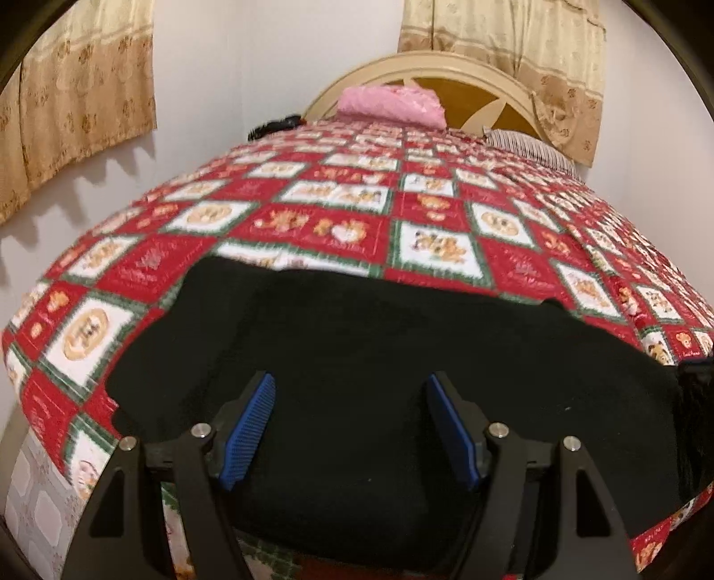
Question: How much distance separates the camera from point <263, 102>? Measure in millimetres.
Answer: The range from the camera to point <263, 102> is 1490mm.

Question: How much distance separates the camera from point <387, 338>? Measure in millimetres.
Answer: The range from the camera to point <387, 338> is 131mm.

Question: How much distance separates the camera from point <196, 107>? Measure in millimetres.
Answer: The range from the camera to point <196, 107> is 1105mm.

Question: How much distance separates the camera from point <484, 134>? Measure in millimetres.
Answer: The range from the camera to point <484, 134> is 1314mm.

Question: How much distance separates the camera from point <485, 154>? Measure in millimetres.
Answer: The range from the camera to point <485, 154> is 785mm.

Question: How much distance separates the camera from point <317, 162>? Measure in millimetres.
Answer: The range from the camera to point <317, 162> is 459mm.

